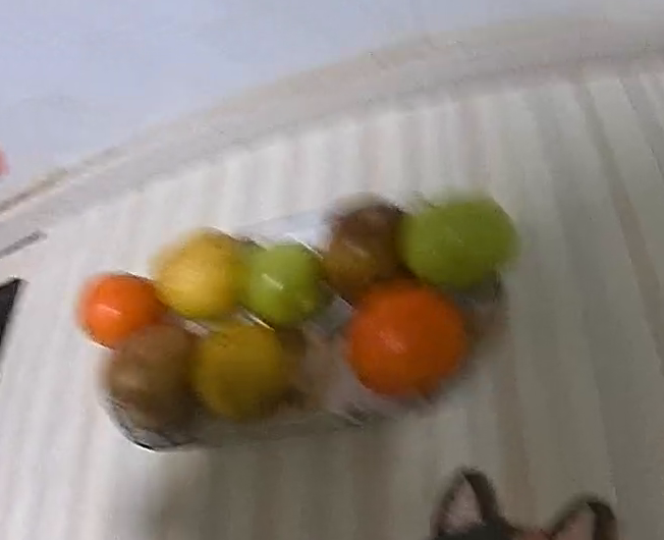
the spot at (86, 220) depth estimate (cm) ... 60.8
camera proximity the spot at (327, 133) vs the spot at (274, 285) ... spot at (274, 285)
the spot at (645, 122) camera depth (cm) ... 42.4
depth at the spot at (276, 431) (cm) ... 37.4
